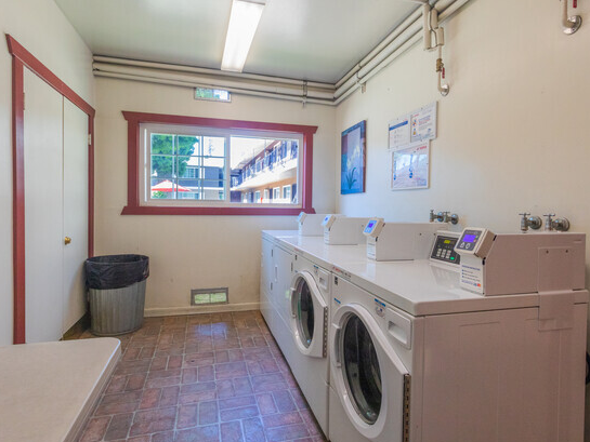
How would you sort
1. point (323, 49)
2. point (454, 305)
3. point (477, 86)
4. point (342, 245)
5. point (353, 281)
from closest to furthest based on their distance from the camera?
point (454, 305)
point (353, 281)
point (477, 86)
point (342, 245)
point (323, 49)

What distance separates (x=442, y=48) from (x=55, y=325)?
336 cm

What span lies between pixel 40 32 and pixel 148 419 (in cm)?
254

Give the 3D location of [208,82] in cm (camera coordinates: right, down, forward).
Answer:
(-90, -144, 333)

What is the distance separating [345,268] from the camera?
4.73ft

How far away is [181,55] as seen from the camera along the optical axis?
10.1 ft

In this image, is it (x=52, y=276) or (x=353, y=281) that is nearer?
(x=353, y=281)

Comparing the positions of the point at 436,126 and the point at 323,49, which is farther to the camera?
the point at 323,49

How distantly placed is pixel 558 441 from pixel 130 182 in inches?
140

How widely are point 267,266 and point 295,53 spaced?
2.02m

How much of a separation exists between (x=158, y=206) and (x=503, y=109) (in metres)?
3.05

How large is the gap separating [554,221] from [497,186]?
0.36m

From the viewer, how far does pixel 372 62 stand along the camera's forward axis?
2811 mm

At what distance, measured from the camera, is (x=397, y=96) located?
2.55 m

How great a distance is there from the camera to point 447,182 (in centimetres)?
205

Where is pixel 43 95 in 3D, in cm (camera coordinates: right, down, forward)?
(-171, -85, 217)

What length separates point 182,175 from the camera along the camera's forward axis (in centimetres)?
350

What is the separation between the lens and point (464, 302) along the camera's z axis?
3.31ft

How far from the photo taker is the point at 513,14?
1610 millimetres

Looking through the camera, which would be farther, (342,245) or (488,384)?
(342,245)

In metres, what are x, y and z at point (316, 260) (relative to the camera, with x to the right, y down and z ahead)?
(0.12, 0.22, 1.77)

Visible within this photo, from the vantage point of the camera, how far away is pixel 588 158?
1302 mm

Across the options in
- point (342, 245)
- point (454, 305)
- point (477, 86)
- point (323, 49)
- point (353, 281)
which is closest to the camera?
point (454, 305)
